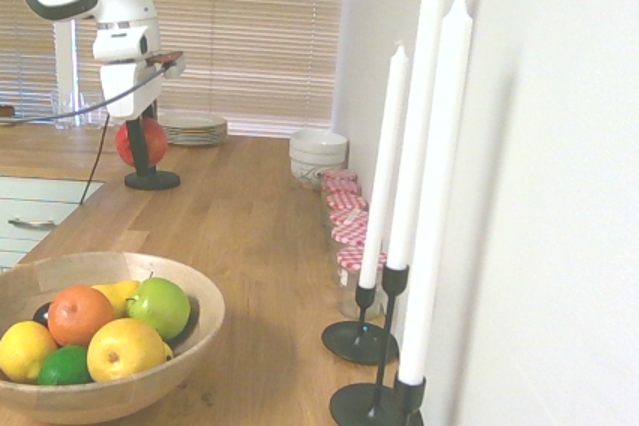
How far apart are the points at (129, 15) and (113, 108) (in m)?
0.131
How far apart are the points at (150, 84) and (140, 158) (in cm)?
11.2
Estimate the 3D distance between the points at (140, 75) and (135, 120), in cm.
6.4
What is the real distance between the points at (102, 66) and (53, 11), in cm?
10.6
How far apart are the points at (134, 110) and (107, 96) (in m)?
0.039
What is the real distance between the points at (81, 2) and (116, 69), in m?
0.104
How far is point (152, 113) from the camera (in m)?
0.912
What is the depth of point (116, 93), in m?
0.775
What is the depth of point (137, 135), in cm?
85.0
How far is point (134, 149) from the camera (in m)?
0.862
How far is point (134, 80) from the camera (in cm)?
77.3
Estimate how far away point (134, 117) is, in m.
0.832
